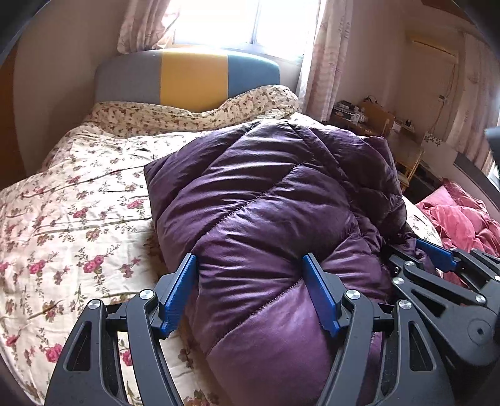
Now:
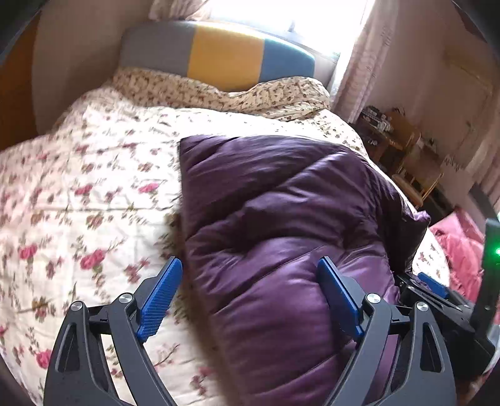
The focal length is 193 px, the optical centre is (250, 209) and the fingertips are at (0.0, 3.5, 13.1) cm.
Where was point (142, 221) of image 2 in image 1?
[132, 230]
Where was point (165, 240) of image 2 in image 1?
[151, 241]
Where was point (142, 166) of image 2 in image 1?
[128, 188]
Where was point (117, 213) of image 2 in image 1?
[111, 226]
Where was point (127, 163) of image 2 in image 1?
[115, 186]
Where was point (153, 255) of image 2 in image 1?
[143, 254]
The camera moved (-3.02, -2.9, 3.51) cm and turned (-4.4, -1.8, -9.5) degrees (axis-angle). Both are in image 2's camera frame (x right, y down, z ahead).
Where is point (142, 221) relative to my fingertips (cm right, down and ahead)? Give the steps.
Match in image 1: (132, 230)
Lens distortion: too large to triangulate
Depth by eye ≈ 19.0 cm
Right of the camera ≈ -11.9 cm
Down from the camera ≈ 1.3 cm
Offset = (right, down, depth) − fingertips = (-11.9, 1.3, 19.0) − (0.0, 3.5, 13.1) = (-11.9, -2.2, 5.9) cm
Would the fingertips close on that exact spot? no
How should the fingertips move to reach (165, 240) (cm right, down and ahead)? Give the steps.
Match in image 1: (151, 241)
Lens distortion: significant, but it mostly cancels in the depth
With the camera's turn undone = (151, 241) rotated by (4.4, 1.8, 9.5) degrees = (157, 210)
Disparity in y = 210 − 240 = -30 px
Pixels from centre = 210 − 209 = 1 px
Depth = (focal length × move down − pixels from centre × move ahead) ÷ disparity = (193 × (-2.9) − 1 × 3.51) ÷ (-30) = (-559.7 − 3.51) ÷ (-30) = -563.21 ÷ (-30) = 18.8 cm
Right of the camera ≈ -9.0 cm
Down from the camera ≈ 3.3 cm
Offset = (right, down, depth) − fingertips = (-9.0, 3.3, 18.8) − (0.0, 3.5, 13.1) = (-9.0, -0.2, 5.7) cm
Would the fingertips close on that exact spot? no
